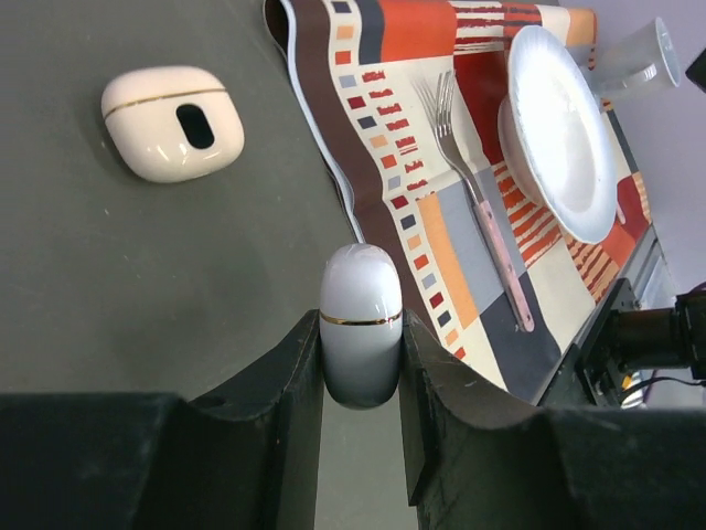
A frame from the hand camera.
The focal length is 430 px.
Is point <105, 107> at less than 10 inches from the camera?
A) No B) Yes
B
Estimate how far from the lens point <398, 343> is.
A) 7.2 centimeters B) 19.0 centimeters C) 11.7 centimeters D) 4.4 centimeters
C
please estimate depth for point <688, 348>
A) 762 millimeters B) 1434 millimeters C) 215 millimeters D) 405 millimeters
D
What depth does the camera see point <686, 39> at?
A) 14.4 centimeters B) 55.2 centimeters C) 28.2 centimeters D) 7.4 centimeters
B
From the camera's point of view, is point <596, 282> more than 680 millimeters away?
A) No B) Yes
A
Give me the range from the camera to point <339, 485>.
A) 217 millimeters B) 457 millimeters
A
